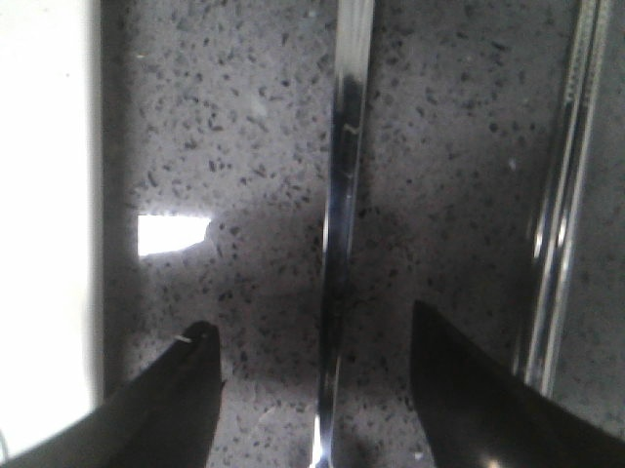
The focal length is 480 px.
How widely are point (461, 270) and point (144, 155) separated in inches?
3.52

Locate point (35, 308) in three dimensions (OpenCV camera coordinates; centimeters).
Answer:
(-7.4, 2.3, 13.1)

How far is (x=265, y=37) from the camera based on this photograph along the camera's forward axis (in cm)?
11.9

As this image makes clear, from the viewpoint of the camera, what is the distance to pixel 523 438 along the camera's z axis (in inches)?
2.61

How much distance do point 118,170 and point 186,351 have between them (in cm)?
5.5

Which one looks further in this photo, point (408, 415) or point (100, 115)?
point (408, 415)

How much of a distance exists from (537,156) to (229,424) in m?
0.112

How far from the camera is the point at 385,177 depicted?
0.126 m

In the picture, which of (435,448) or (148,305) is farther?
(148,305)

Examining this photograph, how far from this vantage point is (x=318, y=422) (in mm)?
139

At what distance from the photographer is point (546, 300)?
132 mm

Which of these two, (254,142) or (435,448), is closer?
(435,448)

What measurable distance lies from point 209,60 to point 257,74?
0.012 metres

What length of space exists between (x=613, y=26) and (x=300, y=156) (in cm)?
8.3

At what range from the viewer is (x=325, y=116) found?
4.84 inches

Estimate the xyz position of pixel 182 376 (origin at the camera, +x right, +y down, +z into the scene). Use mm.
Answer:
(-23, 28, 87)

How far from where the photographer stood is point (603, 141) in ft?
0.407

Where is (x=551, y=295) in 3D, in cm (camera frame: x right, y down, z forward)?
(6.6, 2.0, 13.2)

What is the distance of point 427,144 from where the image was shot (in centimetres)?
12.4

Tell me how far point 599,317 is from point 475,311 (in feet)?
0.111

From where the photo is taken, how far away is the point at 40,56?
11.8 centimetres
